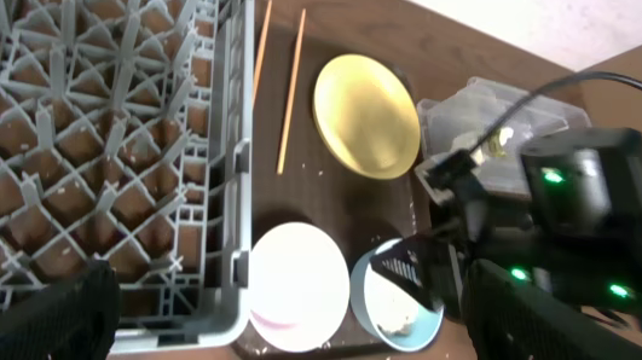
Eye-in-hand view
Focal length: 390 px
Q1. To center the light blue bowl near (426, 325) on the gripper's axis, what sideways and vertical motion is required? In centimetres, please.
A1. right 16.8 cm, down 32.9 cm

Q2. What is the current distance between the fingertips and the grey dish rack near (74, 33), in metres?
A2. about 0.377 m

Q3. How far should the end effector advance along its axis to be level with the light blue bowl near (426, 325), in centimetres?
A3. about 25.3 cm

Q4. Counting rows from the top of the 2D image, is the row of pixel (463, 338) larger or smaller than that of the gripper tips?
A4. larger

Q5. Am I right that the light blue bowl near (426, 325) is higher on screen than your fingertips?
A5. no

